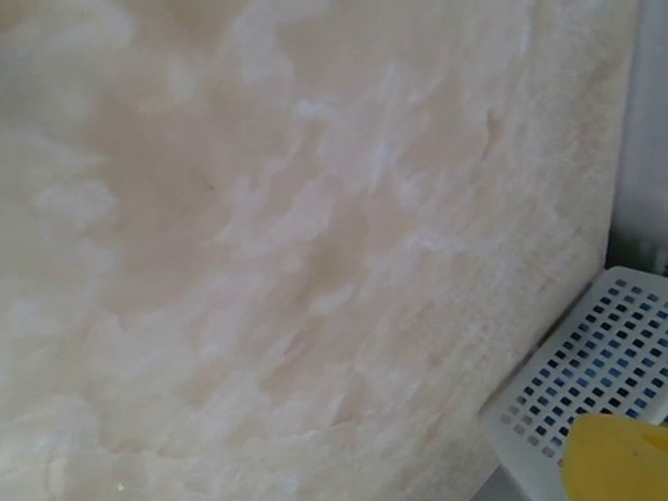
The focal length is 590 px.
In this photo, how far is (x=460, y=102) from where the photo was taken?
9.54 inches

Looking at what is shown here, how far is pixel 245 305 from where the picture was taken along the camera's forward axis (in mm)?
214

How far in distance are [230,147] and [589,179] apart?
309mm

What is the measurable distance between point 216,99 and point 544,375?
45.0 cm

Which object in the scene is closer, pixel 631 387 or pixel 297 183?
pixel 297 183

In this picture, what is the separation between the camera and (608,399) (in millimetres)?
488

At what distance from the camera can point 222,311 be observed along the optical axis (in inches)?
8.14

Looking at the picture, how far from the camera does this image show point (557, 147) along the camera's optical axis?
0.337m

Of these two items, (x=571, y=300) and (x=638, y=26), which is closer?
(x=638, y=26)

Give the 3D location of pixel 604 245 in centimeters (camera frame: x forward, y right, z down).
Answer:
(52.2, 22.6, -0.5)

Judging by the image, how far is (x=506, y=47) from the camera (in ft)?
0.798

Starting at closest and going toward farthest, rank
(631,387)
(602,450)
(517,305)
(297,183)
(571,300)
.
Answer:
(602,450)
(297,183)
(517,305)
(631,387)
(571,300)

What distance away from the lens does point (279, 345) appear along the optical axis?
0.809ft

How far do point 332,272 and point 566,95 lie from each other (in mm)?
161

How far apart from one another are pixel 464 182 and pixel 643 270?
0.392 m

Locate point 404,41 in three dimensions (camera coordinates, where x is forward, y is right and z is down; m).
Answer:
(0.197, 0.023, -0.070)

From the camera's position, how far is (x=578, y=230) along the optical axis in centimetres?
44.9

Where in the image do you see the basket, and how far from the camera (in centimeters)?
[610,360], 50.4 centimeters
